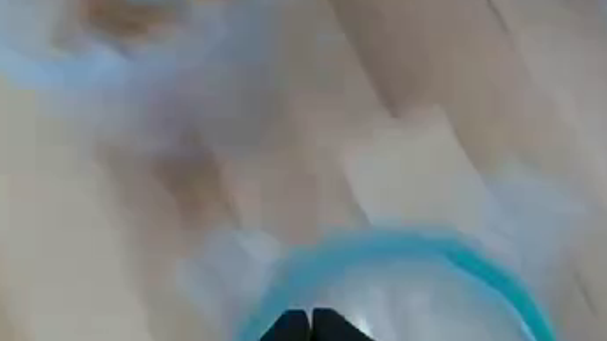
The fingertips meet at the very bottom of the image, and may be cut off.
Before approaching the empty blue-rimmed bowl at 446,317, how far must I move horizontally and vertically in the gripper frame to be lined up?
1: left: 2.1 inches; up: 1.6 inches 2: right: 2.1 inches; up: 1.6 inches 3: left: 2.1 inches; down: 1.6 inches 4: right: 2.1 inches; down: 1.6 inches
4: right: 2.1 inches; down: 1.6 inches
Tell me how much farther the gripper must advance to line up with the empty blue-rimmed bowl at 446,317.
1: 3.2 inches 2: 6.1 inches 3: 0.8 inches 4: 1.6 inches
1: 3.2 inches
